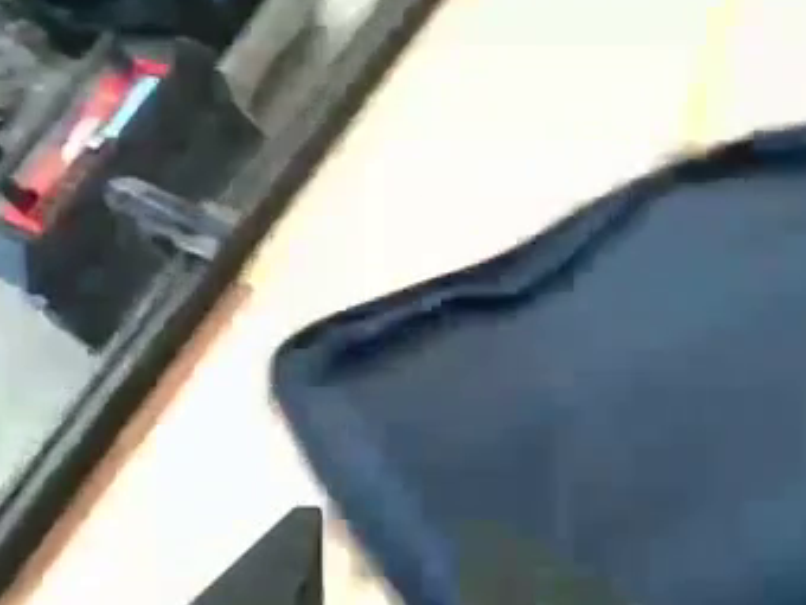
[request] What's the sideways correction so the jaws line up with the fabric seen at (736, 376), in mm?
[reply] 124 mm to the right
